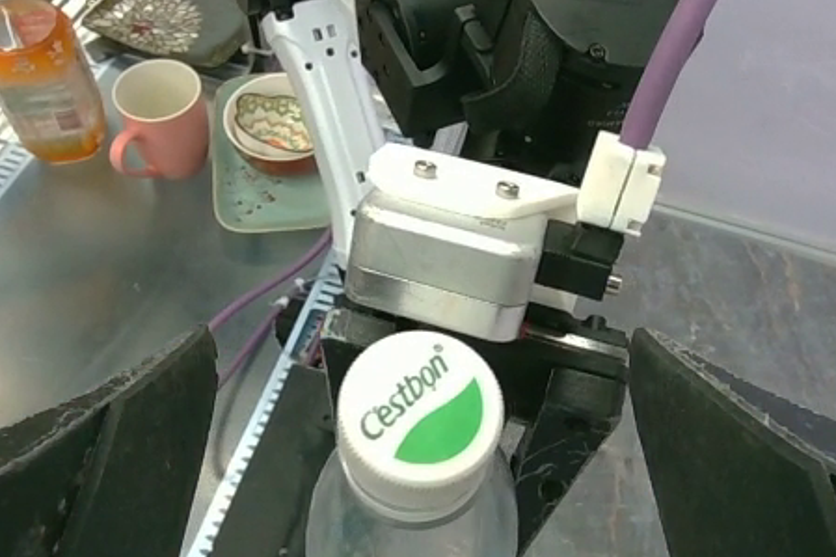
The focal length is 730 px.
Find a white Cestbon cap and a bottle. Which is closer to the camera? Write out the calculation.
White Cestbon cap: at (421, 412), depth ≈ 13.5 cm
Bottle: at (32, 58), depth ≈ 65.2 cm
Depths: 13.5 < 65.2
Answer: white Cestbon cap
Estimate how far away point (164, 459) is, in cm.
11.9
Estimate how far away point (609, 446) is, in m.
0.636
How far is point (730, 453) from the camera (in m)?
0.099
